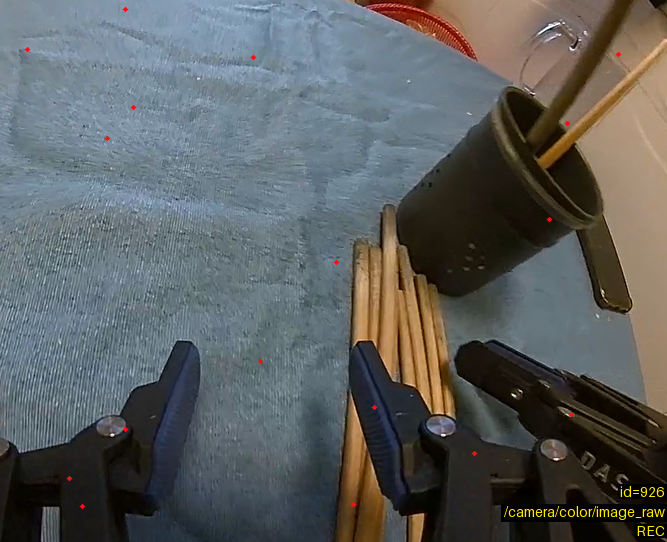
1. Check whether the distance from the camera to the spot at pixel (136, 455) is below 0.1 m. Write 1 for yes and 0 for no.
1
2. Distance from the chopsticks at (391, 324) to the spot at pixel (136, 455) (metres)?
0.139 m.
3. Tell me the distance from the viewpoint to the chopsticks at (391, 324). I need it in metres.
0.191 m.
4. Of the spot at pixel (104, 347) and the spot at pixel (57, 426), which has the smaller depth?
The spot at pixel (57, 426).
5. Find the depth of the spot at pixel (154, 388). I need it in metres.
0.094 m.
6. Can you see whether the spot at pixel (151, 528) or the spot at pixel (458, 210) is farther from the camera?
The spot at pixel (458, 210).
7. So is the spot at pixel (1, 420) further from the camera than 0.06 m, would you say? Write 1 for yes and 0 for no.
1
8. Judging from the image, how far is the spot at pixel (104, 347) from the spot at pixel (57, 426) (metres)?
0.037 m.
